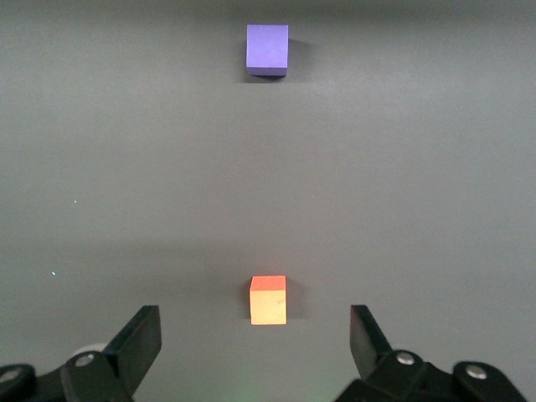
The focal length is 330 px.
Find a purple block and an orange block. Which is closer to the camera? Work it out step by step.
Purple block: at (266, 52), depth ≈ 48.2 cm
Orange block: at (266, 289), depth ≈ 55.7 cm
Depths: 48.2 < 55.7
Closer to the camera: purple block
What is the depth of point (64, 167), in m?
0.578
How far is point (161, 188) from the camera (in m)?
0.579
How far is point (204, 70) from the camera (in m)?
0.542
